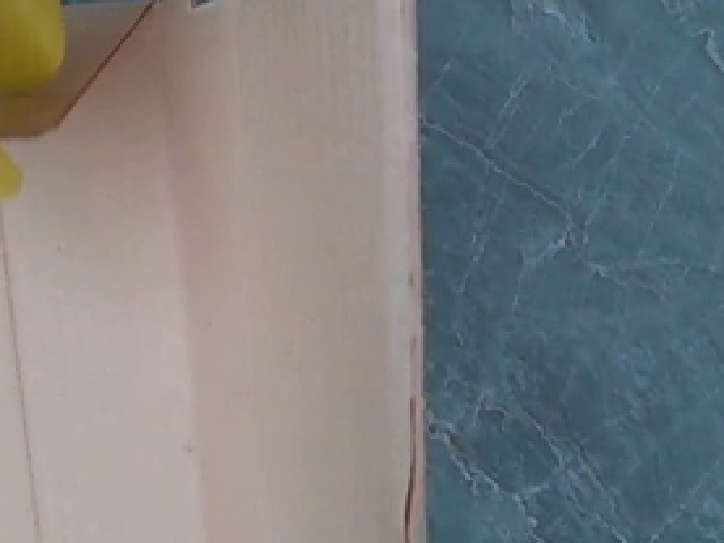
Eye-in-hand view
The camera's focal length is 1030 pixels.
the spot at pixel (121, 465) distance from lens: 21 cm
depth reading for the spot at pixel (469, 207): 26 cm
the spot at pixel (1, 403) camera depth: 21 cm
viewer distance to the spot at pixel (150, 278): 21 cm
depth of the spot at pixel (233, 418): 20 cm
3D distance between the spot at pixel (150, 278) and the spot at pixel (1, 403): 4 cm
